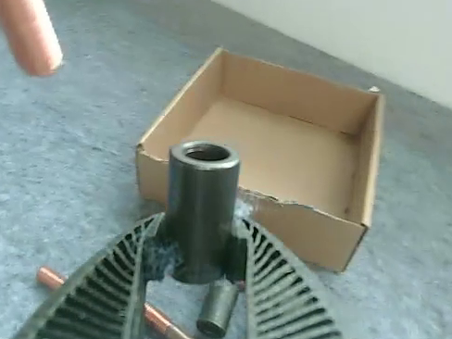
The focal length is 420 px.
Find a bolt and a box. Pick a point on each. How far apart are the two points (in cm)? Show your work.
Bolt: pixel (161, 320), depth ≈ 23.4 cm
Box: pixel (283, 141), depth ≈ 37.0 cm
Difference in the image plane ≈ 13.5 cm
Depth difference = 37.0 - 23.4 = 13.6 cm
Total distance = √(difference in the image plane² + depth difference²) = √(13.5² + 13.6²) = 19.2 cm
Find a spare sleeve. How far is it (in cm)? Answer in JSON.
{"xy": [216, 310], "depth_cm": 23.5}
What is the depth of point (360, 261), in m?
0.287
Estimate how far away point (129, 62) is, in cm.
44.4
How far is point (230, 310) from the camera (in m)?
0.240
